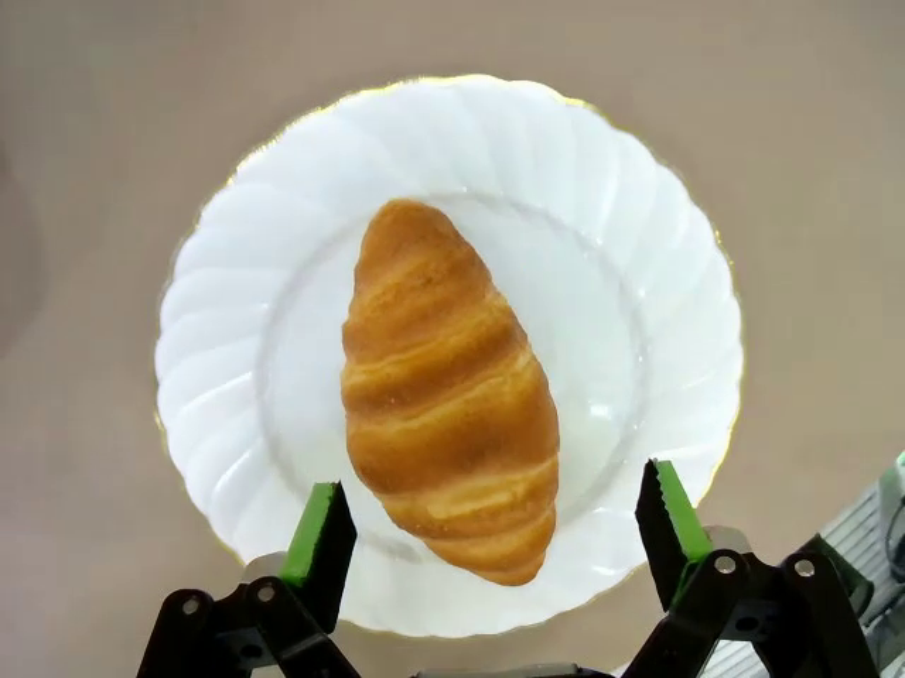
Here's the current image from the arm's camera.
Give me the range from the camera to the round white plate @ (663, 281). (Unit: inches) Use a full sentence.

The round white plate @ (663, 281) has a depth from the camera of 6.9 in.

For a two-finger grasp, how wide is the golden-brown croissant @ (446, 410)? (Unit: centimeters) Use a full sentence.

To fit around the golden-brown croissant @ (446, 410), the fingers should spread 6.6 cm.

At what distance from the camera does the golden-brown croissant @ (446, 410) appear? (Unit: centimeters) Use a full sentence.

The depth of the golden-brown croissant @ (446, 410) is 14.5 cm.

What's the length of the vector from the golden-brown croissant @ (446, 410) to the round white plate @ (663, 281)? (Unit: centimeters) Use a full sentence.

Taking depth into account, the golden-brown croissant @ (446, 410) and the round white plate @ (663, 281) are 9.4 cm apart.

